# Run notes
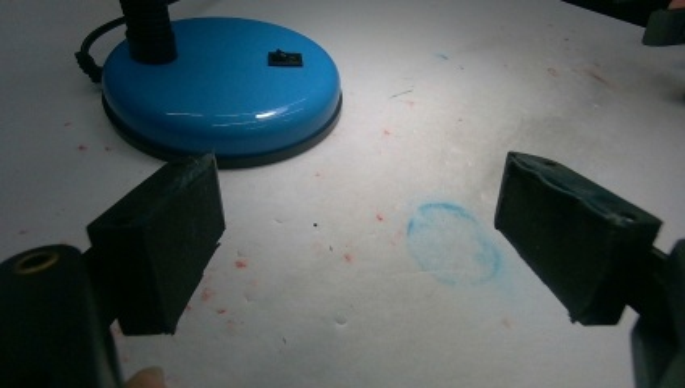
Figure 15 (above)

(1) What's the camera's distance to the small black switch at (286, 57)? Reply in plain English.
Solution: Approximately 8.7 in.
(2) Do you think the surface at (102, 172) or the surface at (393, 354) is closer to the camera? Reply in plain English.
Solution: Looks like the surface at (393, 354).
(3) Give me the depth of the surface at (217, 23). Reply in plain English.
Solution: Somewhere near 9.6 in.
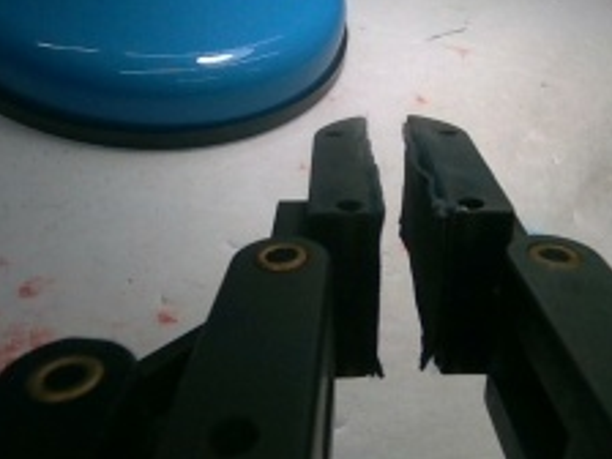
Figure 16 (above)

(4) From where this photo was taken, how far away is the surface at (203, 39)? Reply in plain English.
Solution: 7.2 in.
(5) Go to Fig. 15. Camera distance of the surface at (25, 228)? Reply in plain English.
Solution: Maybe 5.7 in.
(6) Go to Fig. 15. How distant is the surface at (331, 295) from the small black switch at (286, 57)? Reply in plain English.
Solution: About 6.0 in, straight-line.
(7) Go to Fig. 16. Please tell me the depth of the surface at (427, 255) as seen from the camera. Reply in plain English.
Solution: It's about 3.4 in away.
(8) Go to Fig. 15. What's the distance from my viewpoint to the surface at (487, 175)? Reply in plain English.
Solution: Close to 8.2 in.
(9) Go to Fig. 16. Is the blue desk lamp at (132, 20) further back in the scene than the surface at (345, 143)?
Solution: yes
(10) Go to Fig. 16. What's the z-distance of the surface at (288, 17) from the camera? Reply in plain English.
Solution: That's 7.8 in.
